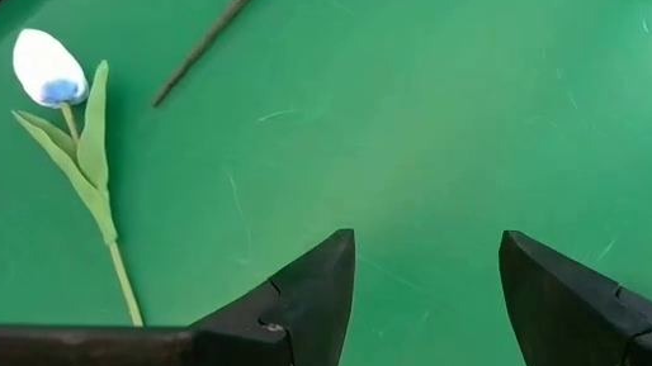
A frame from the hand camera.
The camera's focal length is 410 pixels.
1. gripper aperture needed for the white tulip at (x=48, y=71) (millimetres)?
My estimate is 34 mm.
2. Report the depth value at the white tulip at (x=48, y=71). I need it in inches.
About 10.0 in from the camera.
